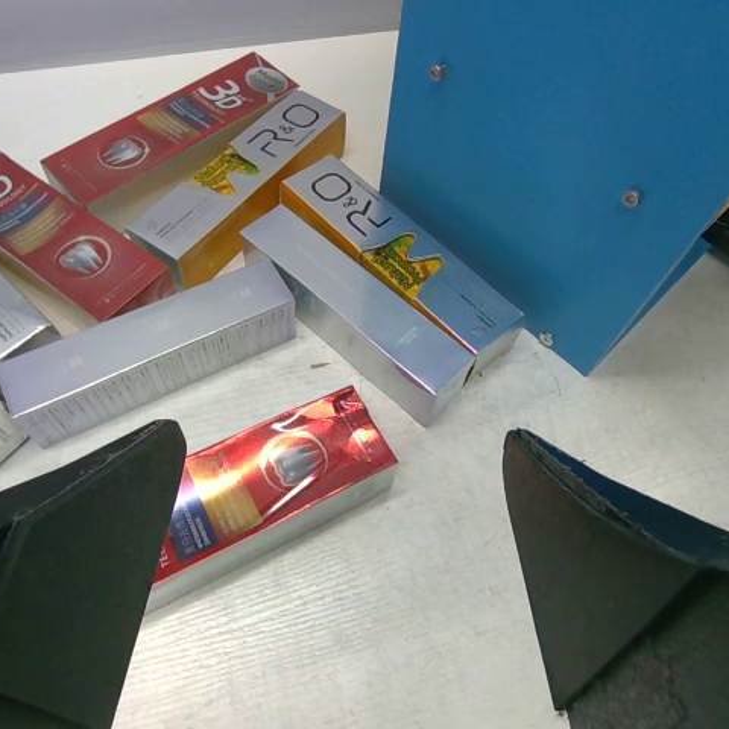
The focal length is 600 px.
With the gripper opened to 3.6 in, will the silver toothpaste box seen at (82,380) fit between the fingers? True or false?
true
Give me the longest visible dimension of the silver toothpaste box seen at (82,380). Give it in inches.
6.5
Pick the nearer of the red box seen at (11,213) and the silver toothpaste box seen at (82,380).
silver toothpaste box
